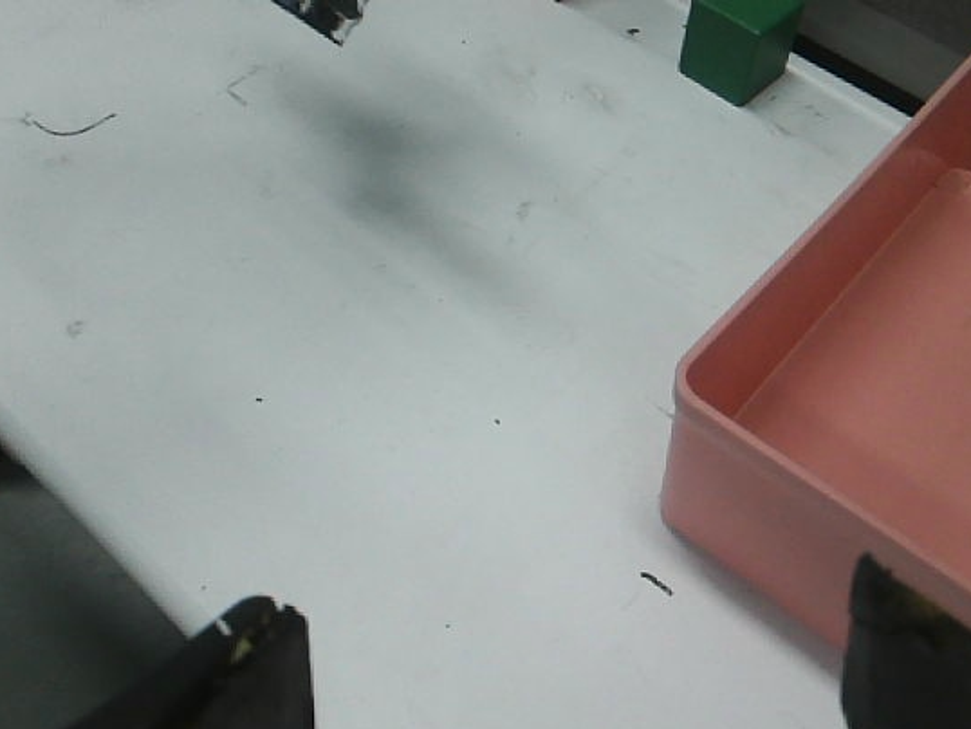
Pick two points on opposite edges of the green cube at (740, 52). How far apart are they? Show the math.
True size ≈ 6.3 cm
Opposite edges: (683, 52), (789, 52)
Apparent size = 789 - 683 = 106 px
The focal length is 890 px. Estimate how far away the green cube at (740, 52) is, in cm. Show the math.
Depth = focal length * true size / apparent size = 890 * 6.3 / 106 = 52.9 cm
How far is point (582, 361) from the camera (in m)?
0.429
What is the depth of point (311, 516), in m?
0.374
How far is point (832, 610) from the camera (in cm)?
33.3
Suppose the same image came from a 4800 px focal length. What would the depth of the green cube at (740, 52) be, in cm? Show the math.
Depth = focal length * true size / apparent size = 4800 * 6.3 / 106 = 285.3 cm
